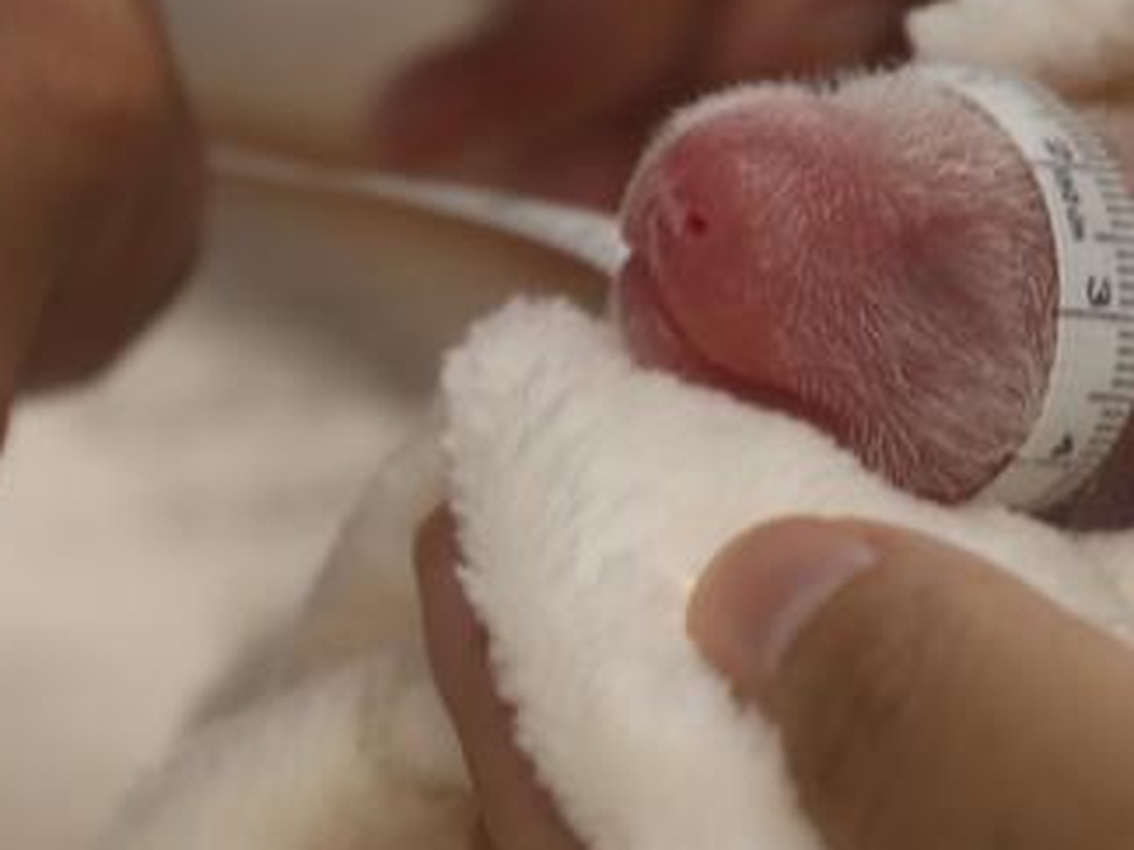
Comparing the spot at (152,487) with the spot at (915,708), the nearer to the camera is the spot at (915,708).
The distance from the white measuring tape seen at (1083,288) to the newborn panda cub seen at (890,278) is 1.6 cm.
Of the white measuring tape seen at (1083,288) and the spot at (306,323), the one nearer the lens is the white measuring tape seen at (1083,288).
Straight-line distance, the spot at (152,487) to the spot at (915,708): 22.7 cm.
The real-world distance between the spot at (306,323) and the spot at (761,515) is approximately 21.5 cm.
